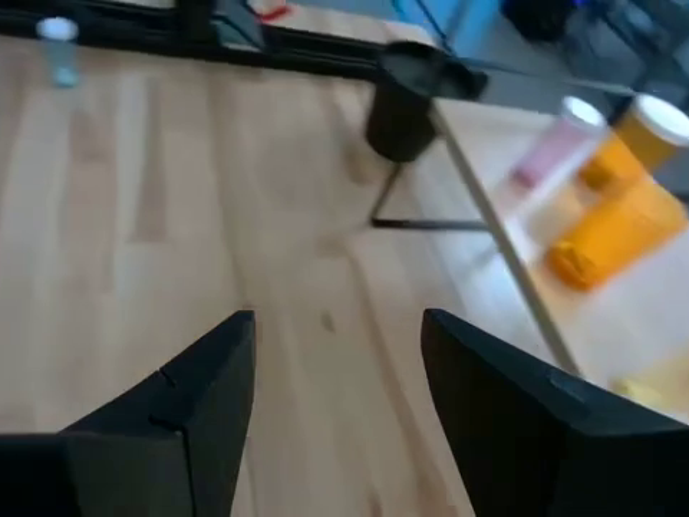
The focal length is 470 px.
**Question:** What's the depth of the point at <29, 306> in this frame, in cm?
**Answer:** 31.9

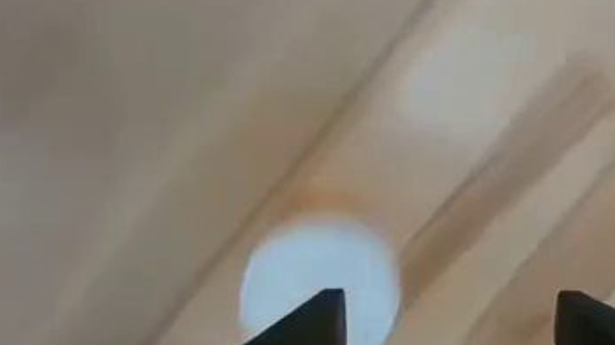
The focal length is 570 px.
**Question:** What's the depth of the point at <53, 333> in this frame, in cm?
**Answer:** 23.6

